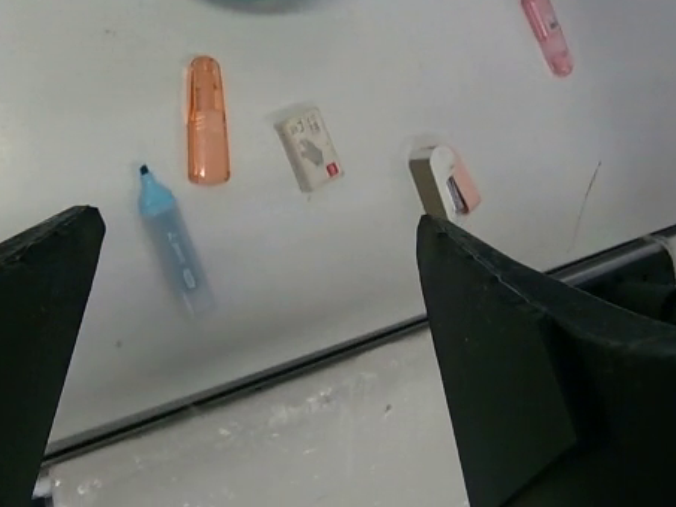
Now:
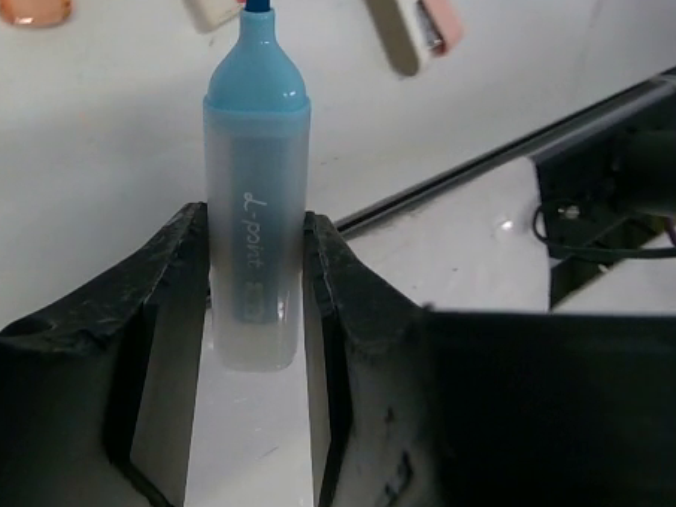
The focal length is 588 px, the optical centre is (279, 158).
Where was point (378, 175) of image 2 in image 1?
[414, 297]
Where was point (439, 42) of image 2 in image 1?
[463, 206]
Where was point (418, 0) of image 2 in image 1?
[449, 177]
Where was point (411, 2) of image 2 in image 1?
[444, 178]
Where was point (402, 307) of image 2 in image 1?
on the gripper
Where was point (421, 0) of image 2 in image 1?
[451, 178]
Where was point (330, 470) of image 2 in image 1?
on the gripper
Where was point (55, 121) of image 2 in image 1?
[210, 243]
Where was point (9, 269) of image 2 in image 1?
[172, 336]
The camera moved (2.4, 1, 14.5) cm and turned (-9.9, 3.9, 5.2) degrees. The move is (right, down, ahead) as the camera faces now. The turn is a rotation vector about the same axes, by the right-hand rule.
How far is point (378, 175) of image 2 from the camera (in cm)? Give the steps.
Match in image 1: (414, 297)
Lens distortion: small
Without the rotation = (414, 297) rotated by (9.9, -3.9, -5.2) degrees = (377, 181)
Shift in y = 181 - 175 = 6 px, too small to triangulate
Estimated depth ≈ 33.6 cm
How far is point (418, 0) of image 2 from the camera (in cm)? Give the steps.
Match in image 1: (449, 177)
Lens distortion: small
Without the rotation = (449, 177) rotated by (9.9, -3.9, -5.2) degrees = (404, 62)
Shift in y = 62 - 0 = 62 px
Pixels from centre = 62 - 158 = -96 px
Depth = (focal length × move down - pixels from centre × move ahead) / shift = (588 × 1 - (-96) × 14.5) / 62 = (588 - (-1392)) / 62 = 1980 / 62 = 31.9 cm
